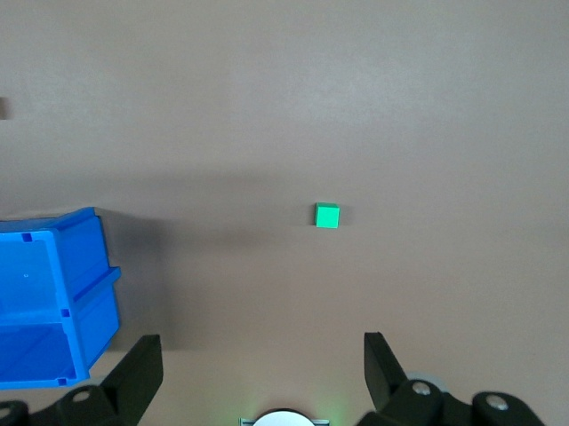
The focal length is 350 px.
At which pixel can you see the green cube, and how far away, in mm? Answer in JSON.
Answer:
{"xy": [328, 216], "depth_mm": 564}

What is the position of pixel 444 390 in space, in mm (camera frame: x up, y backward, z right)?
(-353, -684, 318)

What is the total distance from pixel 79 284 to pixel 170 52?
1.275 feet

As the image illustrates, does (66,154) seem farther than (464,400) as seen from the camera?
No

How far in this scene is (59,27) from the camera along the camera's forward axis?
53.0 cm

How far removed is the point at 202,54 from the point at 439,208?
46.4cm

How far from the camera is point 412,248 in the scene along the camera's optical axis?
607 mm

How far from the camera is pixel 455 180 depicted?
57.5cm

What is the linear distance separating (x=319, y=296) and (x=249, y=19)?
0.479 m

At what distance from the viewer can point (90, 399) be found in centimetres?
10.1

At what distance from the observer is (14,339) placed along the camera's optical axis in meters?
0.620

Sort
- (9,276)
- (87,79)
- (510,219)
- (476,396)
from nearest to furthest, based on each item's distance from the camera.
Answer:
(476,396) → (87,79) → (510,219) → (9,276)

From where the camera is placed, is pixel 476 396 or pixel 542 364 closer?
pixel 476 396

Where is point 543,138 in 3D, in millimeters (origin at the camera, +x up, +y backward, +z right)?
(124, -553, 417)

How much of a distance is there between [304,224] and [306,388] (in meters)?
0.346

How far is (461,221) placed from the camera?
592 mm

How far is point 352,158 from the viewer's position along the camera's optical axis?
1.869 feet

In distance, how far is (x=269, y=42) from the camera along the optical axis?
1.729 feet
